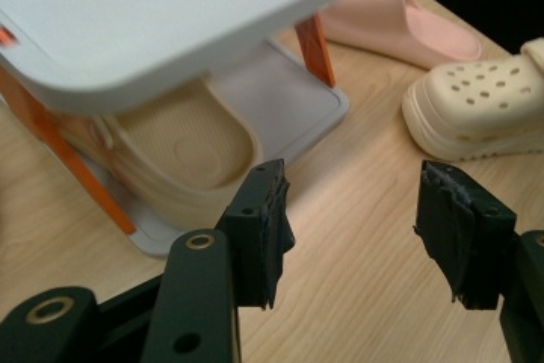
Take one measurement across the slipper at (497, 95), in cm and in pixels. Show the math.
Physical span ≈ 11.0 cm
Edge pixels: (488, 60), (514, 154)
Span in pixels = sqrt((514 - 488)^2 + (154 - 60)^2) = 98 px
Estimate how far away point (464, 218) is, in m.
0.079
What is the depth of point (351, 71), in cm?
39.2
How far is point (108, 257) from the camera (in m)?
0.232
